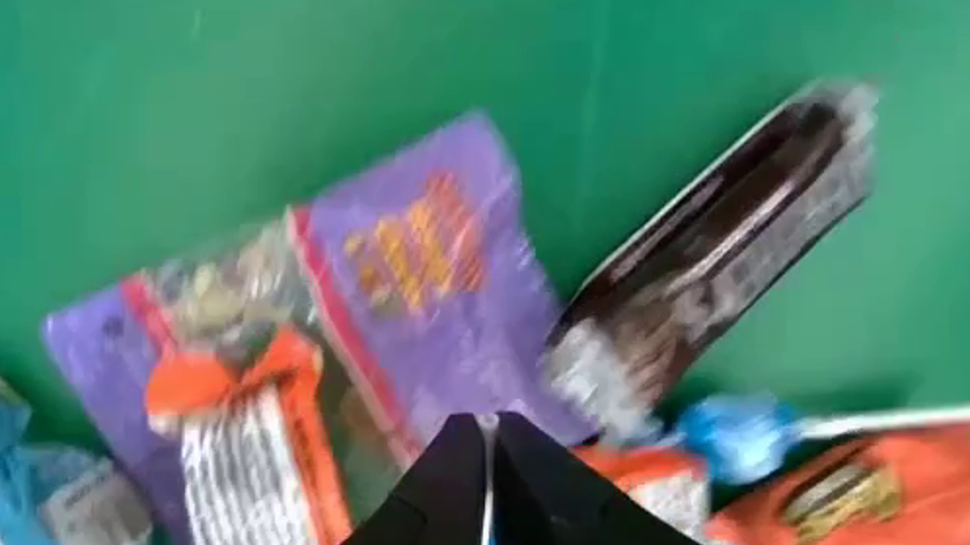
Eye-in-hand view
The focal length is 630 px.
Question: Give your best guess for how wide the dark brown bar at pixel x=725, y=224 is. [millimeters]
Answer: 27mm

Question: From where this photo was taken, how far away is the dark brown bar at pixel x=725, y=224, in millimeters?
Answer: 129mm

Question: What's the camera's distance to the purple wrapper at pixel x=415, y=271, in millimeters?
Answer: 122mm

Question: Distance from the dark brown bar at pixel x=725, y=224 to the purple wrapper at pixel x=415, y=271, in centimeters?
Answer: 6.5cm

